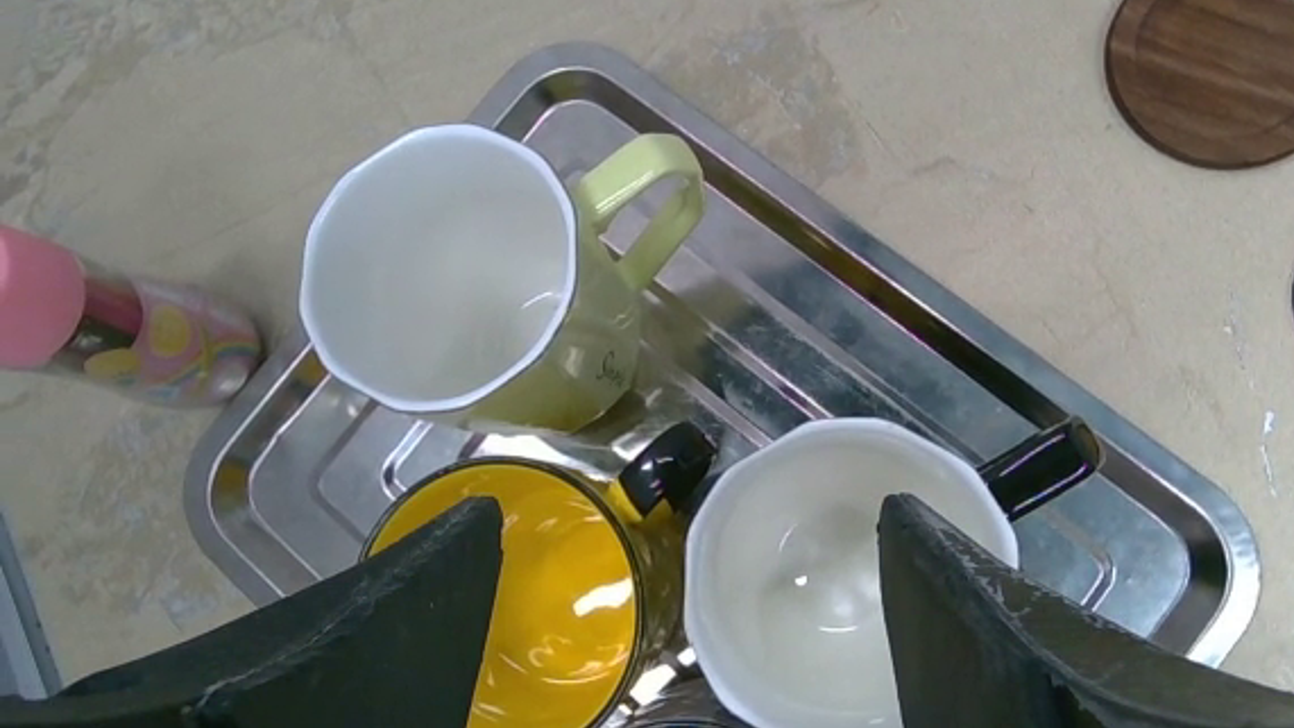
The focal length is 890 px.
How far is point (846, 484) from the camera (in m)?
0.243
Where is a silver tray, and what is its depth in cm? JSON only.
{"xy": [782, 316], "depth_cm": 34.6}
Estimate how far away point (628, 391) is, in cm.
34.8
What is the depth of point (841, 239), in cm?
33.9
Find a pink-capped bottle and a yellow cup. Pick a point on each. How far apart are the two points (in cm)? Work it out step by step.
Pink-capped bottle: pixel (164, 343), depth ≈ 31.1 cm
Yellow cup: pixel (585, 604), depth ≈ 32.7 cm
Offset across the image ≈ 17.6 cm
Depth offset = 32.7 − 31.1 = 1.6 cm
Distance = √(offset across the image² + depth offset²) = √(17.6² + 1.6²) = 17.7 cm
